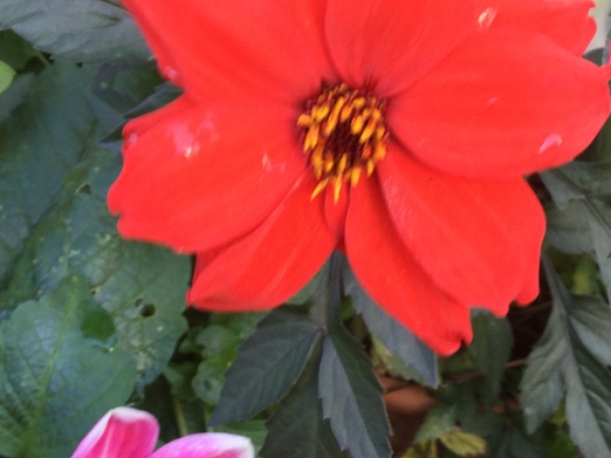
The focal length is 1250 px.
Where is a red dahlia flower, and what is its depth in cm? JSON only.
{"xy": [351, 101], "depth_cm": 23.9}
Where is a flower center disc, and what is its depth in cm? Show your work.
Position in the image: (343, 135)
Endpoints: (335, 199), (349, 87)
Size in the image = √((349 − 335)² + (199 − 87)²) = 113 px
Actual size ≈ 2.1 cm
Depth = focal length × actual size ÷ size in the image = 1250 × 2.1 ÷ 113 = 23.2 cm
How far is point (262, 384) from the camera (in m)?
0.304
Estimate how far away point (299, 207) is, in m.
0.234
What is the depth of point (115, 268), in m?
0.337
